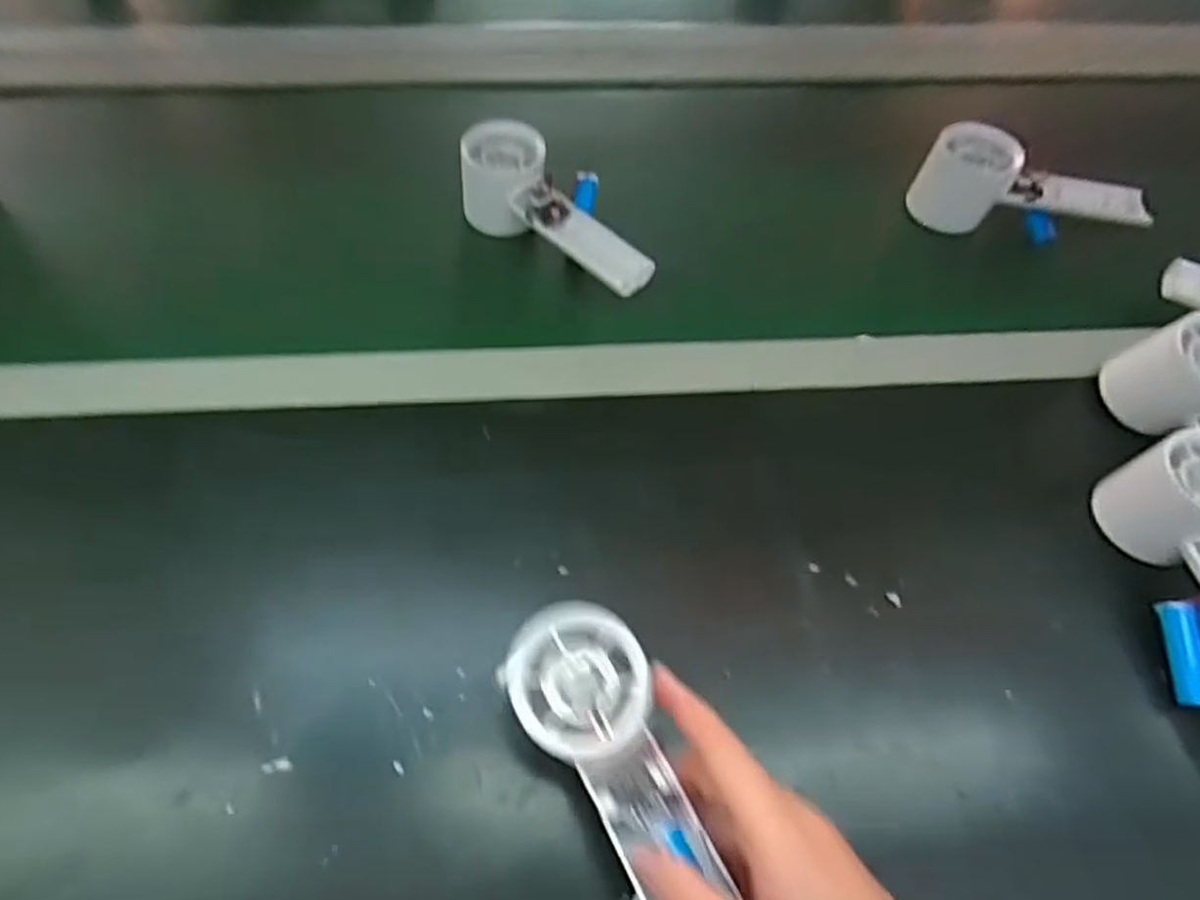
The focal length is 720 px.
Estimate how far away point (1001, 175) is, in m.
0.503
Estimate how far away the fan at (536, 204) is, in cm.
48.7
